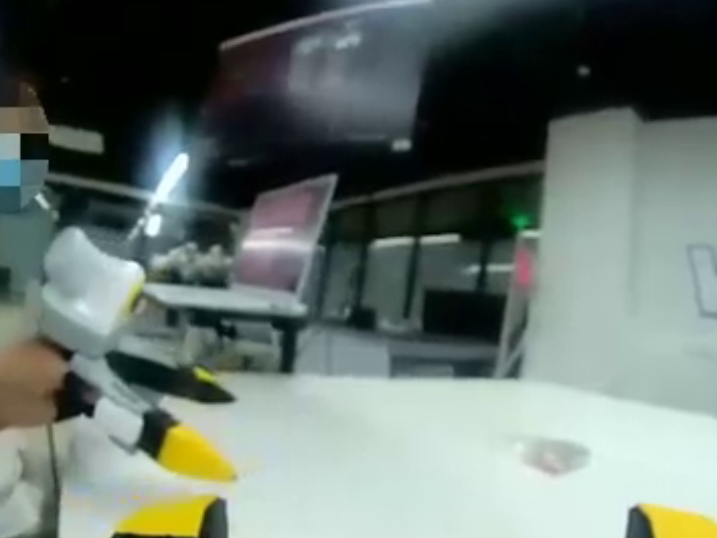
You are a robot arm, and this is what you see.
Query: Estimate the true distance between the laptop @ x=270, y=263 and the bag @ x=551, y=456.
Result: roughly 0.64 m
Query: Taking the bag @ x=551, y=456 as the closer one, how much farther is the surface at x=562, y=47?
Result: roughly 1.87 m
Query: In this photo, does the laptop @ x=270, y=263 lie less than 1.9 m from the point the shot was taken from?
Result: yes
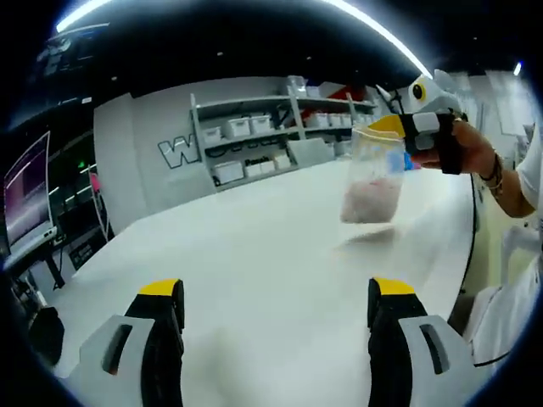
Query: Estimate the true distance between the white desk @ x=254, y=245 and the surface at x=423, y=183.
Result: roughly 0.46 m
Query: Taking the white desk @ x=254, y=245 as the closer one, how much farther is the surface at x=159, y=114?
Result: roughly 1.76 m
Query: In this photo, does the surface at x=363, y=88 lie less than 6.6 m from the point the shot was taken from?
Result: yes
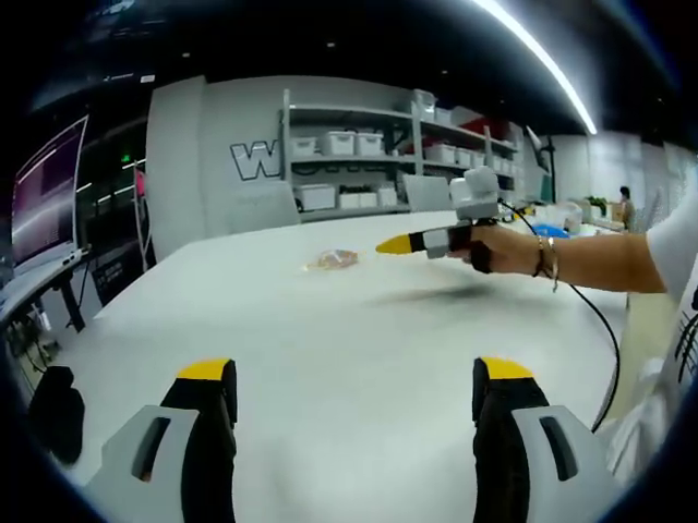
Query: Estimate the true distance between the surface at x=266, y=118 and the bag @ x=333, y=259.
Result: roughly 2.55 m
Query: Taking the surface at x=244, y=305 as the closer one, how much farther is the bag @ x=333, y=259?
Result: roughly 0.18 m
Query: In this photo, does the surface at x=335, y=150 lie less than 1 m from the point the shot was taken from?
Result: no
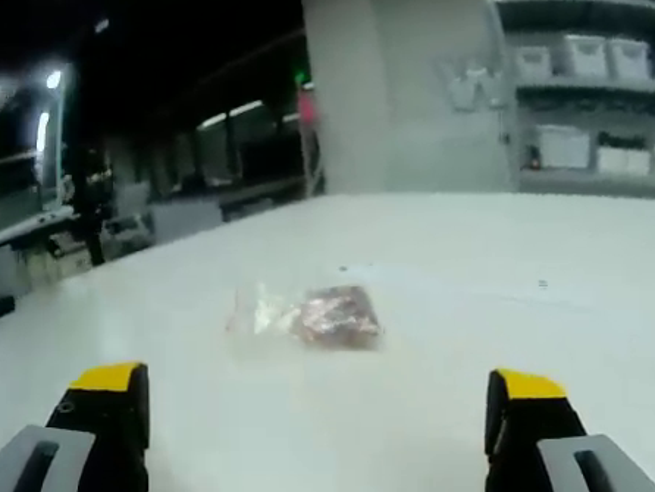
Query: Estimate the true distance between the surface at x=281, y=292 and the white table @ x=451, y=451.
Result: roughly 0.25 m
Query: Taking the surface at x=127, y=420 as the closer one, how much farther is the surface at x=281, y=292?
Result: roughly 0.28 m
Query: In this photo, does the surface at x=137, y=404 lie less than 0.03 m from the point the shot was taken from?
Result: no
